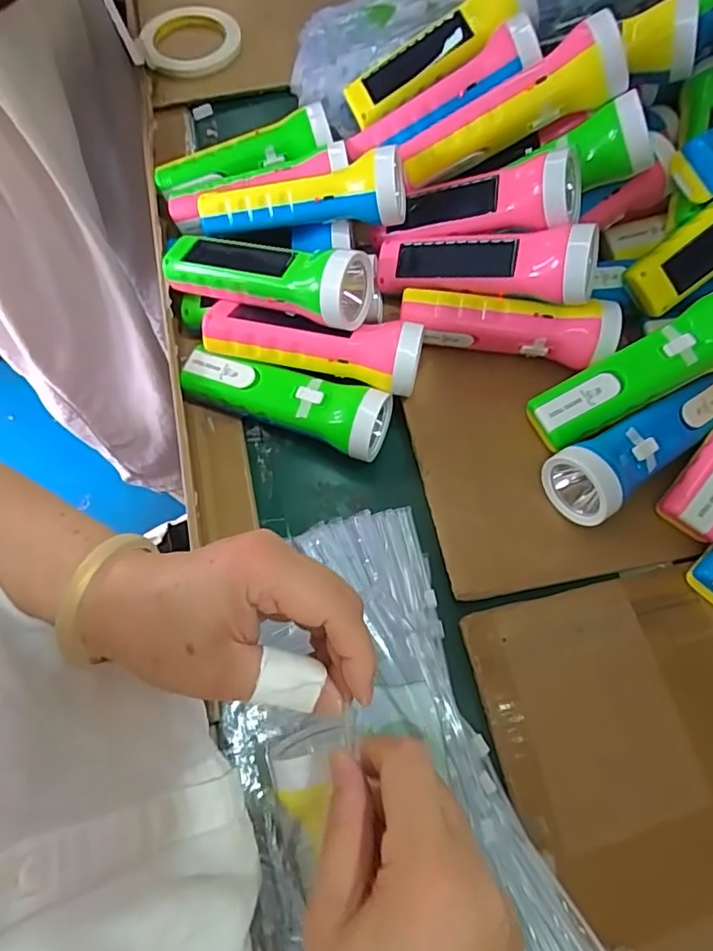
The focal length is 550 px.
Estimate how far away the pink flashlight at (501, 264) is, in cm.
41.4
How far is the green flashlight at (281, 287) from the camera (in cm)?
40.7
